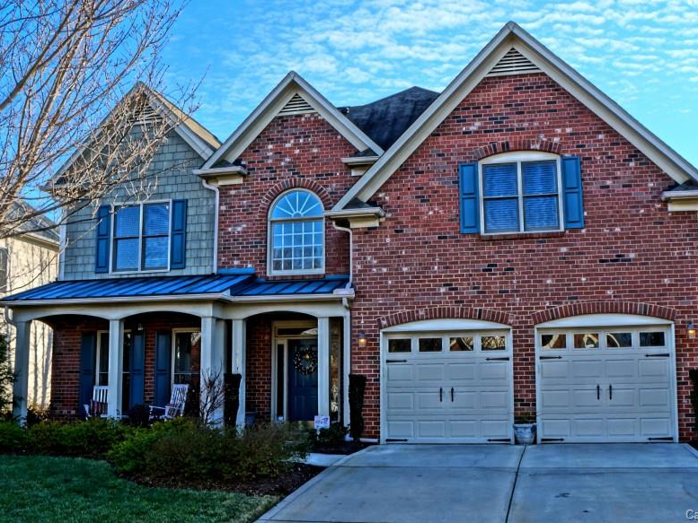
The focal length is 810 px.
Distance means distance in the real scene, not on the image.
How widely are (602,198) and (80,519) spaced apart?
10516 millimetres

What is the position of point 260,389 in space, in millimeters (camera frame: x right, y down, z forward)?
(-1932, 2790, 17645)

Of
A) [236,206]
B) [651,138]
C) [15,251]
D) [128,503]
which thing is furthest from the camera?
[15,251]

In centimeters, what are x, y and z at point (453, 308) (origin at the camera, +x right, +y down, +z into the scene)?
(194, 87, 1522)

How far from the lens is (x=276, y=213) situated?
1804 centimetres

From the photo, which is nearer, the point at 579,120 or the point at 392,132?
the point at 579,120

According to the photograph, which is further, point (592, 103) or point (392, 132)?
point (392, 132)

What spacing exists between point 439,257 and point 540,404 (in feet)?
10.6

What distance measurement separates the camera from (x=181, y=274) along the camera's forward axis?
721 inches

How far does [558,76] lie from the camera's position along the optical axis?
15.5 meters

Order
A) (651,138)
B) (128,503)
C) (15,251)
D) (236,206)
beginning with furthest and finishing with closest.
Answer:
(15,251) > (236,206) > (651,138) > (128,503)

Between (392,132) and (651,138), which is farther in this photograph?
(392,132)

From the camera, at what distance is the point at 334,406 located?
17.3 meters

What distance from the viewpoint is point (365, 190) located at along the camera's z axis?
15.8 meters

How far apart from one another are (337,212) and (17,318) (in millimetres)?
7667

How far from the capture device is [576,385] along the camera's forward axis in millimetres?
14700

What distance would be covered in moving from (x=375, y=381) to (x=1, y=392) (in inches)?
305

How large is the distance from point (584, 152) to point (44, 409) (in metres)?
13.8

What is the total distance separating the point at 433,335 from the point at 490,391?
1463mm

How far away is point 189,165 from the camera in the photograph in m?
18.8

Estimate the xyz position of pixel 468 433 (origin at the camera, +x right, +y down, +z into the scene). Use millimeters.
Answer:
(2178, 3147, 14918)

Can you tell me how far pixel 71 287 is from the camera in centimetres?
1824

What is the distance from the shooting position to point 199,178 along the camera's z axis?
18686 mm
